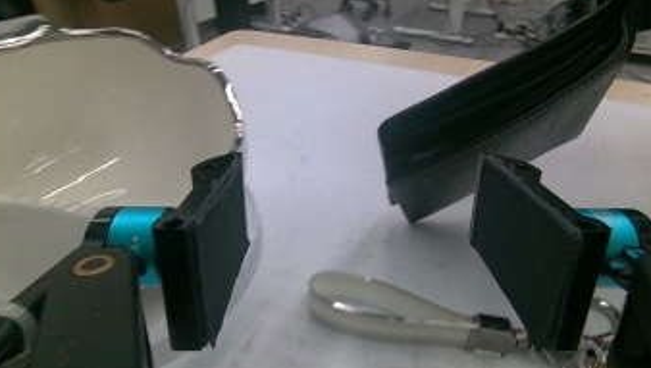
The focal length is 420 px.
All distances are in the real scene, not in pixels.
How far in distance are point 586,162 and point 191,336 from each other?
31.4 cm

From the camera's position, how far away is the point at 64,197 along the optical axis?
0.208 m

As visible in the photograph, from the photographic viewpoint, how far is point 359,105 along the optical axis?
0.377m

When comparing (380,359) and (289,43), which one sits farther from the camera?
(289,43)

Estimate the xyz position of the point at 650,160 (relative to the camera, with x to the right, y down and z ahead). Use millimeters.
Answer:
(239, -17, 306)

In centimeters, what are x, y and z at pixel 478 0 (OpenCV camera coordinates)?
(105.0, -125.7, 285.2)

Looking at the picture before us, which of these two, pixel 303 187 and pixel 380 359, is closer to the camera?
pixel 380 359

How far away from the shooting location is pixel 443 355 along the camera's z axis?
0.590ft

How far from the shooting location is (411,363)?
177mm

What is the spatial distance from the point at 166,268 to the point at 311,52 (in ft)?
1.627

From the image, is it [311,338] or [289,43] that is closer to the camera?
[311,338]

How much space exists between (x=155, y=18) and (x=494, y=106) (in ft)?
8.526

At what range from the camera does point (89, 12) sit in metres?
2.152

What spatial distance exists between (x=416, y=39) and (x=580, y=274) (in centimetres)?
267.9

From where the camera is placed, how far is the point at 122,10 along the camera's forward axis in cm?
221.3

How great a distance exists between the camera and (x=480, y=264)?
0.221 m

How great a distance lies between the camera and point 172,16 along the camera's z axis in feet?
7.997

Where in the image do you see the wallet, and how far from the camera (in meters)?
[513,103], 0.167 meters
